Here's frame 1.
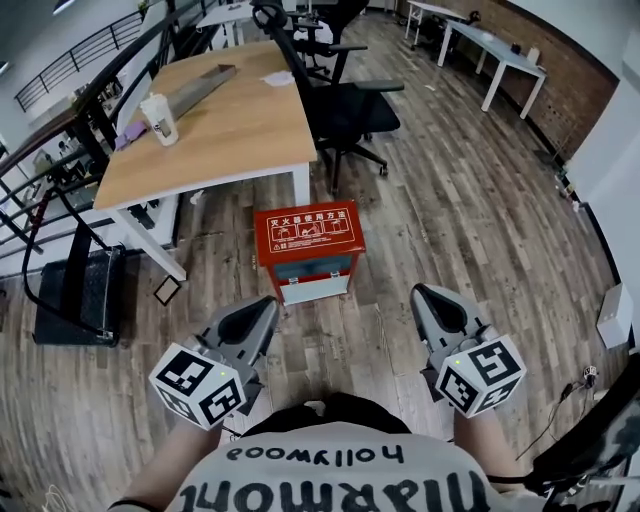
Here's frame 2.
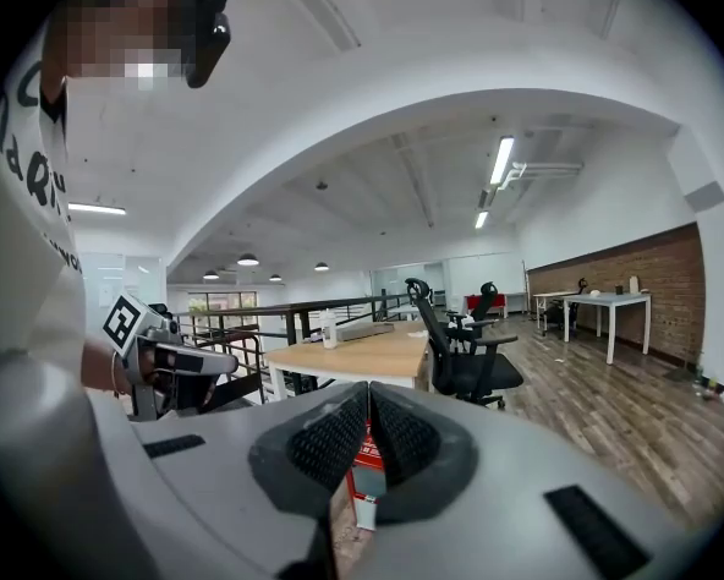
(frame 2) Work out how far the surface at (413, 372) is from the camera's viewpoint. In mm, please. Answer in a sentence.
In camera coordinates, the surface at (413, 372) has a depth of 585 millimetres.
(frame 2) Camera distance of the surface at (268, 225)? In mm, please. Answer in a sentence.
The estimated depth of the surface at (268, 225) from the camera is 4802 millimetres.
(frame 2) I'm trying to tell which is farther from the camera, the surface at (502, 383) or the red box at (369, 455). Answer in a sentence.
When the surface at (502, 383) and the red box at (369, 455) are compared by camera distance, the farther is the surface at (502, 383).
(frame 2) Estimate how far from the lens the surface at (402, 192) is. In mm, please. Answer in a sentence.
Relative to the camera, the surface at (402, 192) sits at a depth of 4078 millimetres.
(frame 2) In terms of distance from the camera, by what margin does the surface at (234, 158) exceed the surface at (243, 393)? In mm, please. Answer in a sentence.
The camera's distance to the surface at (234, 158) is greater than its distance to the surface at (243, 393) by 612 millimetres.
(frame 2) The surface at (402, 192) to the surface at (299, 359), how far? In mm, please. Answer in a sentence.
distance from the surface at (402, 192) to the surface at (299, 359) is roughly 4388 millimetres
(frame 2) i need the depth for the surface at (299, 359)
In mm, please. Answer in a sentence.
Seen from the camera, the surface at (299, 359) lies at a depth of 850 millimetres.
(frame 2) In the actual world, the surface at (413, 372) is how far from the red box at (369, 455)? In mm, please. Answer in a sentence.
The segment joining the surface at (413, 372) and the red box at (369, 455) has a length of 308 millimetres.
